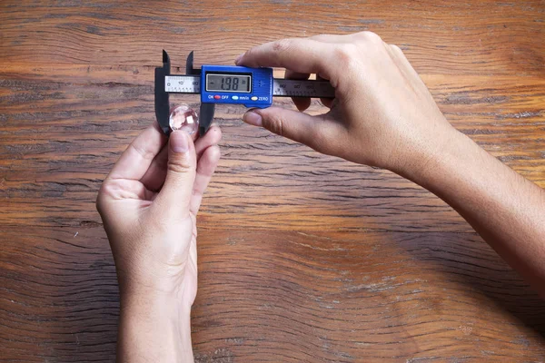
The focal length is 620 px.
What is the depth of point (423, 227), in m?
0.49
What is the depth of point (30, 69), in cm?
51.8
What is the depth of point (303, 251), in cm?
48.5
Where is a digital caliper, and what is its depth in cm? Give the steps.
Position in the image: (228, 88)
Edge pixels: (155, 92), (333, 88)
Size in the image = √((333 - 155)² + (92 - 88)²) = 178 px
True size ≈ 12.7 cm
Distance = focal length × true size / size in the image = 620 × 12.7 / 178 = 44.2 cm
